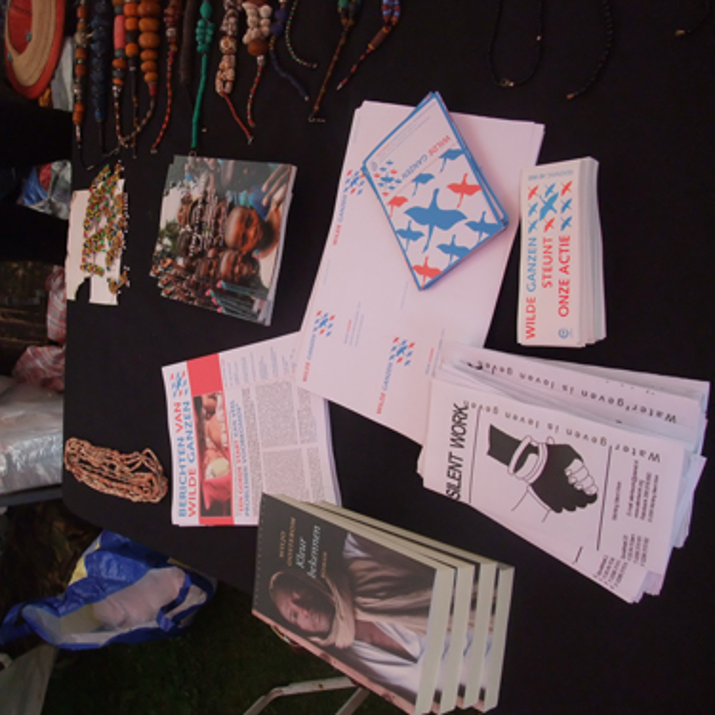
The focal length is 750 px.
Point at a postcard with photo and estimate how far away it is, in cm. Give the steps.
Pixel: (224, 233)
Edge pixels: (216, 309), (231, 159)
Span in the image = √((231 - 216)² + (309 - 159)²) = 151 px
Actual span ≈ 14.8 cm
Depth = focal length × actual span / span in the image = 750 × 14.8 / 151 = 73.5 cm
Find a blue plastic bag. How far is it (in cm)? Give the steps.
Pixel: (115, 599)
Edge pixels: (0, 628), (212, 580)
Span in the image = √((212 - 0)² + (628 - 580)²) = 217 px
Actual span ≈ 34.7 cm
Depth = focal length × actual span / span in the image = 750 × 34.7 / 217 = 119.9 cm
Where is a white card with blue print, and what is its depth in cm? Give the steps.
Pixel: (433, 193)
Edge pixels: (412, 113), (452, 267)
Span in the image = √((452 - 412)² + (267 - 113)²) = 159 px
Actual span ≈ 12.6 cm
Depth = focal length × actual span / span in the image = 750 × 12.6 / 159 = 59.4 cm
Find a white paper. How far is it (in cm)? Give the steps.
Pixel: (380, 290)
Edge pixels: (349, 408), (471, 119)
Span in the image = √((471 - 349)² + (408 - 119)²) = 314 px
Actual span ≈ 26.6 cm
Depth = focal length × actual span / span in the image = 750 × 26.6 / 314 = 63.5 cm
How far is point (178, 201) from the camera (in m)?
0.790
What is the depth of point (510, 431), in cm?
54.3
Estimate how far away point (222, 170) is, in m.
0.743
